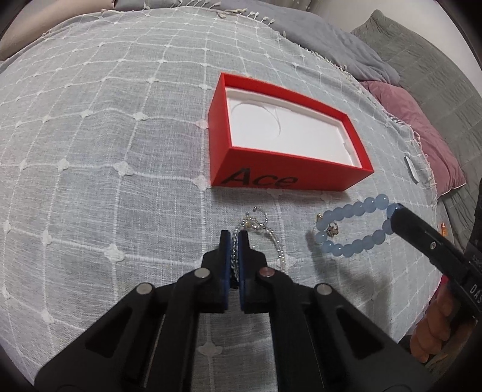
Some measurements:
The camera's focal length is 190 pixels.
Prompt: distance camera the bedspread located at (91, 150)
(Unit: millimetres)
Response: around 136 millimetres

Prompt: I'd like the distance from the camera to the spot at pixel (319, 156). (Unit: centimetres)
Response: around 17.6 centimetres

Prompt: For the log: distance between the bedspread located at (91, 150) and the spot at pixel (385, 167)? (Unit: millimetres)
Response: around 510 millimetres

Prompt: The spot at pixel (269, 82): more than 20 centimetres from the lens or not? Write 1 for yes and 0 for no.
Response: 1

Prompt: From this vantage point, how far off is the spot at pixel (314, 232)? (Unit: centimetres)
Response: around 17.6 centimetres

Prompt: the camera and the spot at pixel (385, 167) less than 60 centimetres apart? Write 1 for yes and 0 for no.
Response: 1

